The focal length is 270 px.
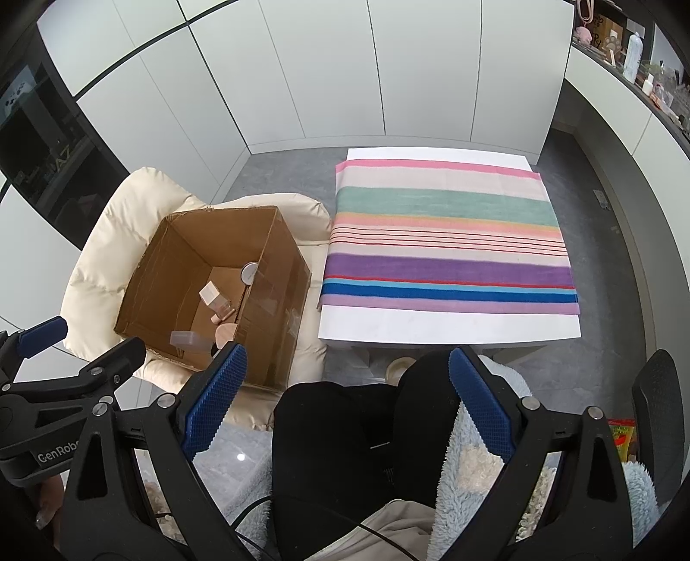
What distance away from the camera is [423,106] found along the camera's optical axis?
107.5cm

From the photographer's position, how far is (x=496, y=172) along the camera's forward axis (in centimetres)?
58.5

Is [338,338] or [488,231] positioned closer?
[338,338]

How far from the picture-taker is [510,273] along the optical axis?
1.504ft

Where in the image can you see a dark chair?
(660,406)

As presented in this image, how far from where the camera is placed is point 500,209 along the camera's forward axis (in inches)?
20.86

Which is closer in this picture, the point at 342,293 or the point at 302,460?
the point at 302,460

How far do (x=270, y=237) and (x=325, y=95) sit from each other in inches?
43.90

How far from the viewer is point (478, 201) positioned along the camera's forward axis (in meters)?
0.551

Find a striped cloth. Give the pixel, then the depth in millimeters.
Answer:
(444,241), 518 millimeters

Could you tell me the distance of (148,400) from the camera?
34.82 inches

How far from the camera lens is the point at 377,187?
61.5 cm

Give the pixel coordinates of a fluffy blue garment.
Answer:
[482,466]

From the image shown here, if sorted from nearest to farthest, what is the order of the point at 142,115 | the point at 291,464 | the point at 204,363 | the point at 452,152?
the point at 291,464
the point at 204,363
the point at 452,152
the point at 142,115

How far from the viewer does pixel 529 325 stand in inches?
15.89

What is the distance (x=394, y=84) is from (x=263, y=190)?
87.8cm

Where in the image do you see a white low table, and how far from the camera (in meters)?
[448,327], 0.438 meters

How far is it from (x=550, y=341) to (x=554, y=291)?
4.14 inches

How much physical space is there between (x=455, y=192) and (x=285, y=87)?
42.53 inches

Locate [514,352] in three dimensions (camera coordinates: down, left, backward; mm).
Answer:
(231, -488, -629)

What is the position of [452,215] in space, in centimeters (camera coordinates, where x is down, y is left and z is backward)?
(-12.6, -23.5, -54.5)
